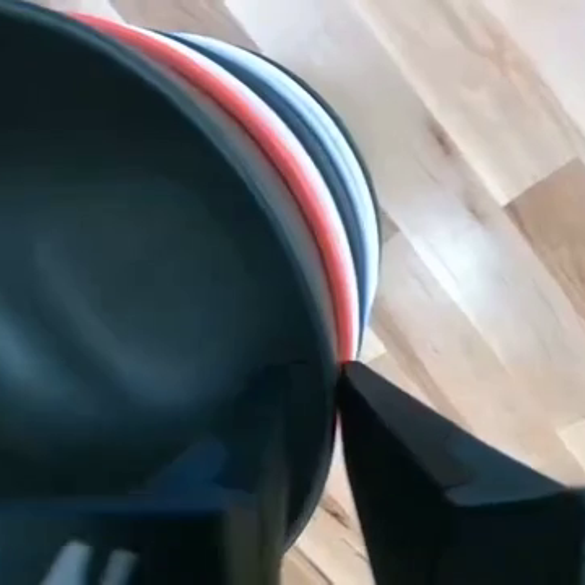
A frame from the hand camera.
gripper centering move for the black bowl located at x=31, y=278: left 84 mm, up 3 mm
